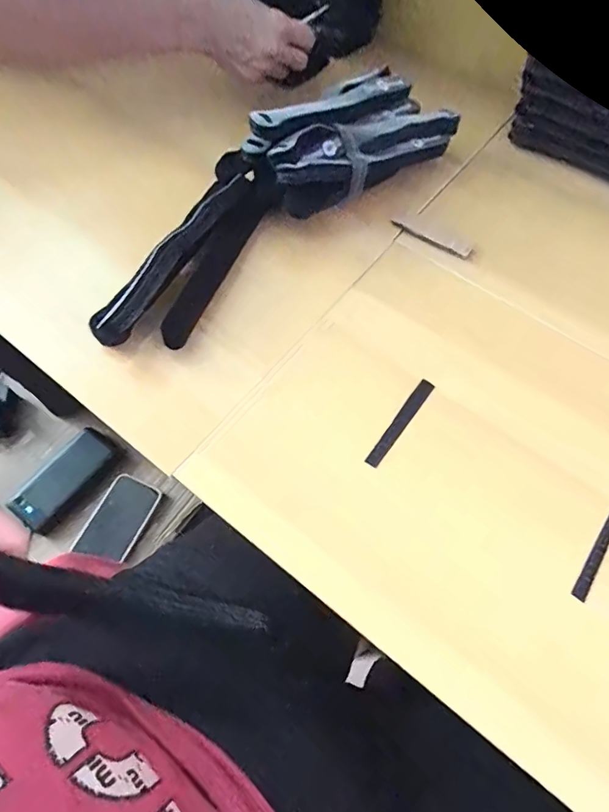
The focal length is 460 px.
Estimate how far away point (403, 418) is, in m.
0.36
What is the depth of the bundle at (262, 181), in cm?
41.5
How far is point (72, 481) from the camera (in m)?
0.67
